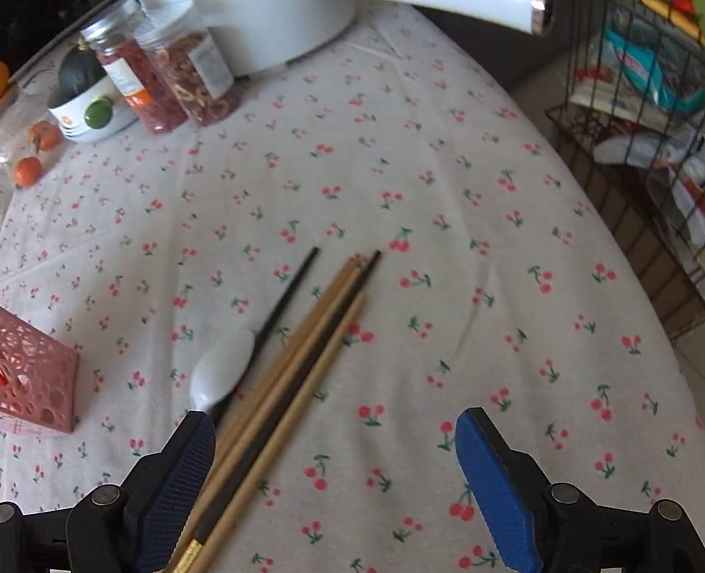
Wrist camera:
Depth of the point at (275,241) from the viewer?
Looks like 26.2 cm.
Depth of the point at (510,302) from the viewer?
Looks like 20.8 cm.
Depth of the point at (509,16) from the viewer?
Looks like 21.1 cm.
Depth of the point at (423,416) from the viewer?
Looks like 18.9 cm.
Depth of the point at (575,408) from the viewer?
Looks like 17.1 cm.
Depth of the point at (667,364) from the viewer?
Looks like 16.8 cm.
